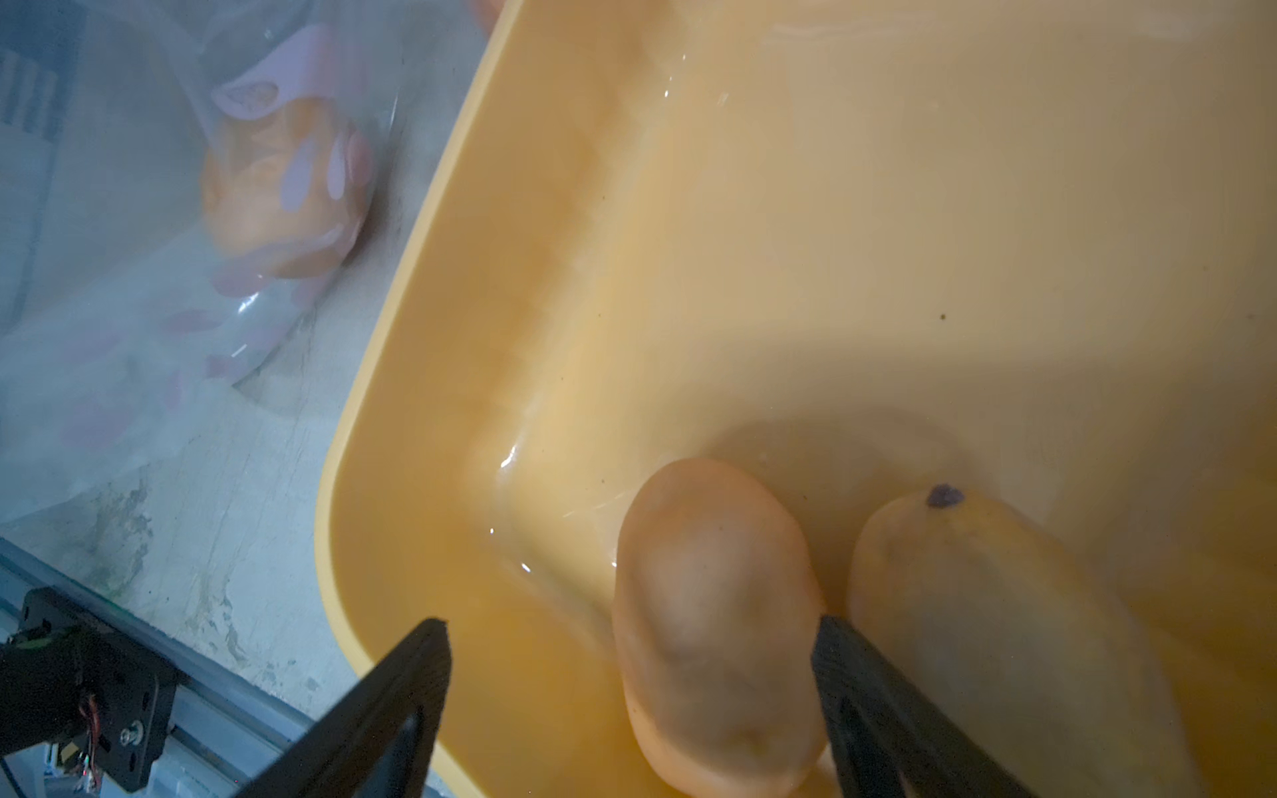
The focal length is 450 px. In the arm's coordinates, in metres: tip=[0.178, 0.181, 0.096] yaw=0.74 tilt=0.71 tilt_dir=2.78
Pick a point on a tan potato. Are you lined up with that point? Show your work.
Tan potato: at (715, 605)
Where the gripper would land, going straight down: (672, 612)
Gap right in the image ≈ 0.012 m
Gap up in the image ≈ 0.003 m
Image right, in the arm's axes = (cos(yaw), sin(yaw)) = (cos(0.74), sin(0.74)) = (0.738, 0.674)
Image up, in the arm's axes = (-sin(yaw), cos(yaw)) = (-0.674, 0.738)
Move = gap right * image right + gap up * image up = 0.012 * (0.738, 0.674) + 0.003 * (-0.674, 0.738) = (0.007, 0.010) m
Goal = tip + move = (0.178, 0.181) + (0.007, 0.010) = (0.185, 0.191) m
Distance to move = sqrt(0.007^2 + 0.010^2) = 0.012 m
Lined up (within 0.02 m)? 0.012 < 0.02, so yes
